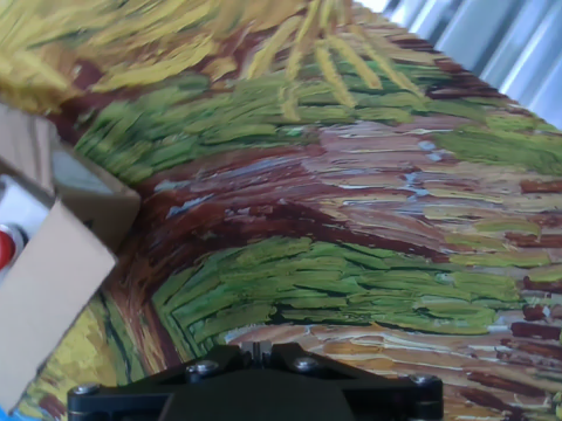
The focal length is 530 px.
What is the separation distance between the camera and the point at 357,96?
0.41 m

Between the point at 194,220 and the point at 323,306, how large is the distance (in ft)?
0.40

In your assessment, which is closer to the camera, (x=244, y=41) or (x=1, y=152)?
(x=1, y=152)

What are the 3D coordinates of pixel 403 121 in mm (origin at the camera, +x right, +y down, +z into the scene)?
(93, -68, 406)

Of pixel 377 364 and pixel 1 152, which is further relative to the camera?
pixel 377 364

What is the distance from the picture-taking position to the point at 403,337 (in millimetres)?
408

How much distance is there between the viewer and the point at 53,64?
43.1cm

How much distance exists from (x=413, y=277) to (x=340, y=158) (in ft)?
0.35

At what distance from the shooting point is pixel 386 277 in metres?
0.41

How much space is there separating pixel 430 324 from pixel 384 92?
18.0 cm

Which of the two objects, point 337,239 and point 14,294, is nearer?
point 14,294

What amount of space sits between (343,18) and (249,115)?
0.10 metres

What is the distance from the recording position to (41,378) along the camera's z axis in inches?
17.13

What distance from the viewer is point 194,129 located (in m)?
0.42

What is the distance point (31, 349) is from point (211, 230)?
0.17 m

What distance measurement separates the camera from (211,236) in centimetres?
42.1

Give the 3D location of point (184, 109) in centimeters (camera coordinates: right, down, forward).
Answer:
(-7.8, -8.1, 42.2)

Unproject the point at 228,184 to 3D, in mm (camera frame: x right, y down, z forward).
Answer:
(-41, -21, 418)

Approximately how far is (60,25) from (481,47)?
33.4cm

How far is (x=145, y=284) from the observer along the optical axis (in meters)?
0.43

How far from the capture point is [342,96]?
41.0 cm
